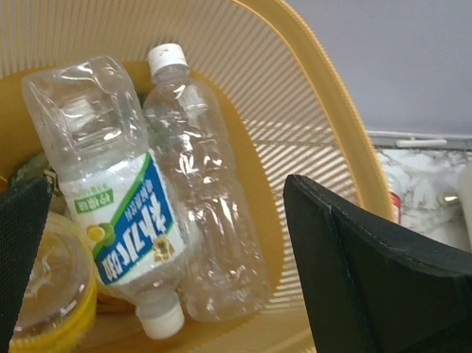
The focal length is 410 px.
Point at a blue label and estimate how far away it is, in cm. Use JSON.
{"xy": [144, 217], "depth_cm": 25.1}
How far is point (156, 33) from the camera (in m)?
0.317
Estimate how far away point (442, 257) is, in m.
0.074
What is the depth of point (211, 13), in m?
0.304
